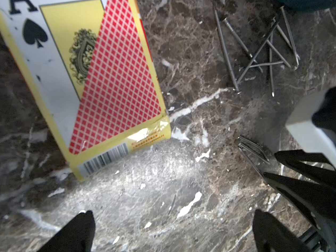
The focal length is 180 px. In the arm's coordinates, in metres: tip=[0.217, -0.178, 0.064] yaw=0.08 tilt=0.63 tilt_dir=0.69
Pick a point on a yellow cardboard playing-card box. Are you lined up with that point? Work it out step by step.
Yellow cardboard playing-card box: at (89, 60)
Where the gripper would land if lowered vertically: (139, 180)
Offset right in the image ≈ -0.034 m
Offset up in the image ≈ 0.079 m
Image right, in the arm's axes = (cos(yaw), sin(yaw)) = (cos(0.08), sin(0.08)) = (0.997, 0.080)
Image up, in the arm's axes = (-sin(yaw), cos(yaw)) = (-0.080, 0.997)
Move = offset right · image right + offset up · image up = -0.034 · (0.997, 0.080) + 0.079 · (-0.080, 0.997) = (-0.040, 0.076) m
Goal = tip + move = (0.217, -0.178) + (-0.040, 0.076) = (0.177, -0.102) m
Distance to move = √((-0.040)² + 0.076²) = 0.086 m
Lined up (within 0.02 m)? 0.086 ≥ 0.02, so no
